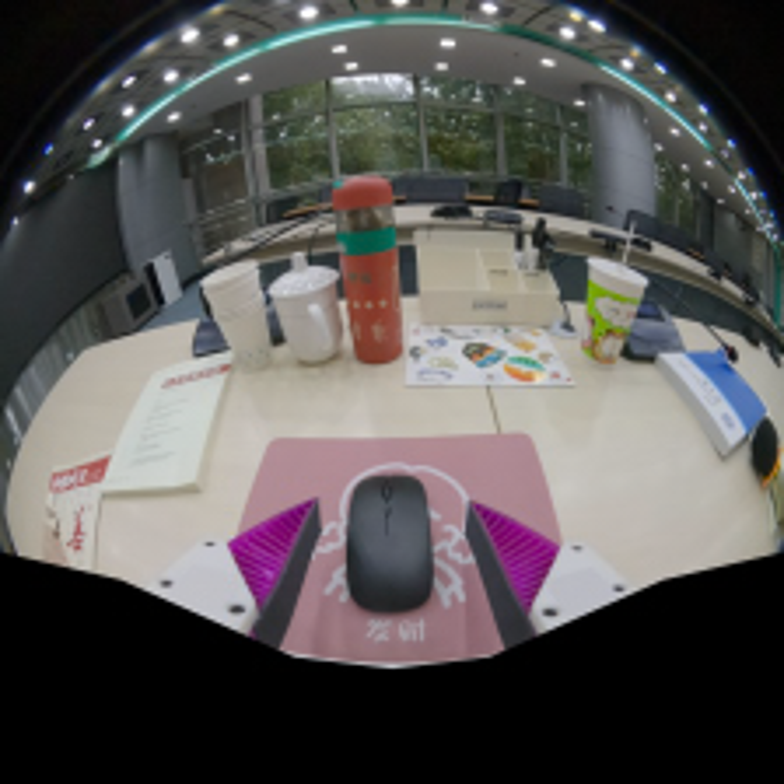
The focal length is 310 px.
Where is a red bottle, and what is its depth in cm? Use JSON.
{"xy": [362, 208], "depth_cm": 27.1}
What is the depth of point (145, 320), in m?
3.003
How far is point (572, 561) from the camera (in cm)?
8.0
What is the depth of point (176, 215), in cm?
344.4
